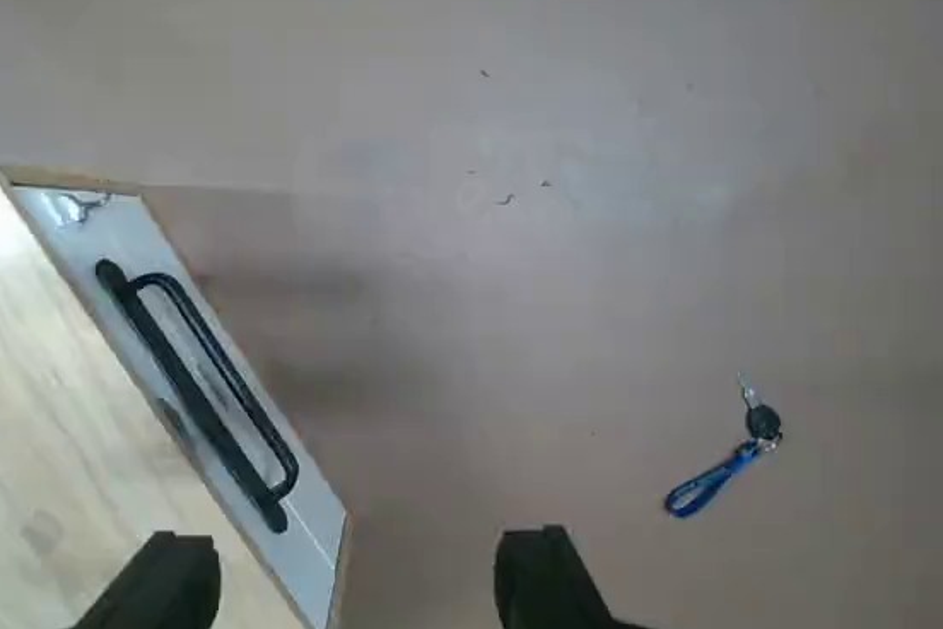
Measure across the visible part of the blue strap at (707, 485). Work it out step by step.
Physical size ≈ 9.7 cm
Edge pixels: (669, 511), (760, 451)
Size in the image = √((760 - 669)² + (511 - 451)²) = 109 px
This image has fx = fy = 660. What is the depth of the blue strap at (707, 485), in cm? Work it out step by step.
Distance = focal length × physical size / size in the image = 660 × 9.7 / 109 = 58.7 cm
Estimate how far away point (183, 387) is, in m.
0.410
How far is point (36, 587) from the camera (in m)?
0.381
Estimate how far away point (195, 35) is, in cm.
53.0
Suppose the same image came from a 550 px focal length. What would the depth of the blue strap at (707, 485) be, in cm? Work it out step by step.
Distance = focal length × physical size / size in the image = 550 × 9.7 / 109 = 48.9 cm
